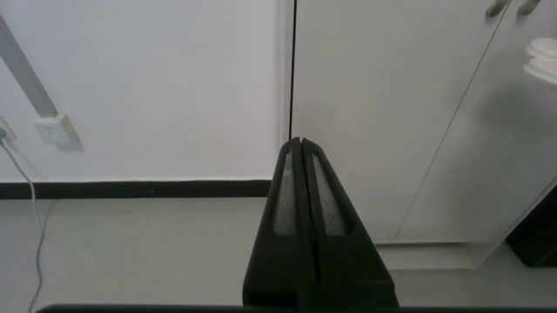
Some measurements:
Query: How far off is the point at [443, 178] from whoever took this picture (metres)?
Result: ~0.520 metres
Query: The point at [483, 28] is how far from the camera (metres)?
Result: ~0.351 metres
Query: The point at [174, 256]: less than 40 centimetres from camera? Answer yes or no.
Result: No
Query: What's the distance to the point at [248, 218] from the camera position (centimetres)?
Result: ~85.6 centimetres
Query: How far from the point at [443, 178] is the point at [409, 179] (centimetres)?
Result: ~6.4 centimetres
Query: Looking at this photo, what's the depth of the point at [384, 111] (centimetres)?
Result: ~42.1 centimetres
